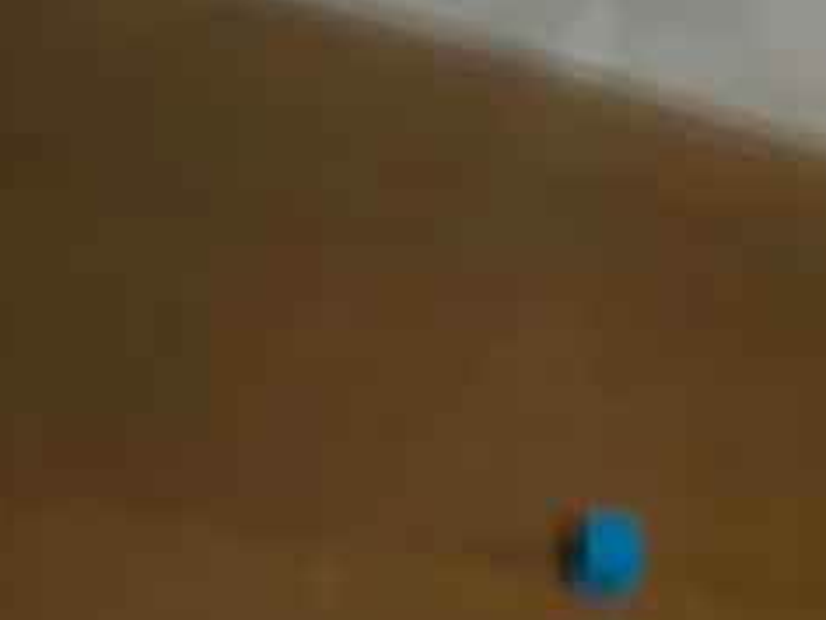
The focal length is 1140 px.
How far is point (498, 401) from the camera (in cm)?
57.7
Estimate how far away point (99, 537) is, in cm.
46.3
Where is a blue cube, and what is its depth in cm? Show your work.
Pixel: (600, 551)
Opposite edges: (603, 509), (603, 597)
Apparent size = 597 − 509 = 88 px
Real size ≈ 4.1 cm
Depth = focal length × real size ÷ apparent size = 1140 × 4.1 ÷ 88 = 53.1 cm
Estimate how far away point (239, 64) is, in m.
0.646
